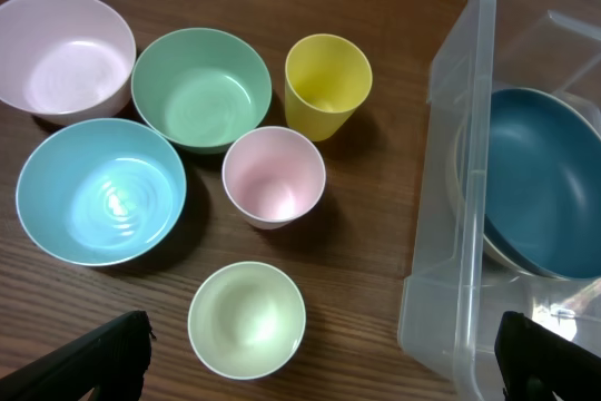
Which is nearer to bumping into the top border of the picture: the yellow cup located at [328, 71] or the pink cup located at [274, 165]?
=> The yellow cup.
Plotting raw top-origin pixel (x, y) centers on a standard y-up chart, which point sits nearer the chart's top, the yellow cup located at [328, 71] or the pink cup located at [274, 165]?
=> The pink cup.
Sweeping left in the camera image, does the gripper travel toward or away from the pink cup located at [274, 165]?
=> Toward.
